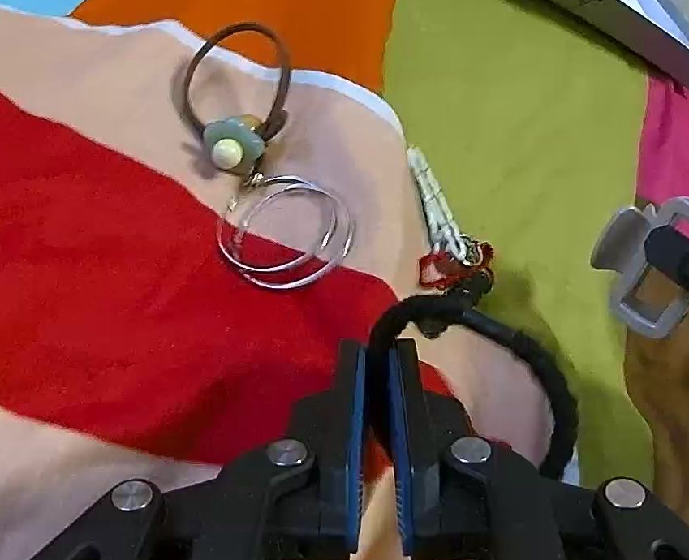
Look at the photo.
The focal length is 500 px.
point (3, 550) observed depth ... 9.4 centimeters.
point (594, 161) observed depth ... 29.8 centimeters.
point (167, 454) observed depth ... 13.3 centimeters.
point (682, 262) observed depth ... 16.5 centimeters.
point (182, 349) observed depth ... 15.3 centimeters.
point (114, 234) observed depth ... 15.6 centimeters.
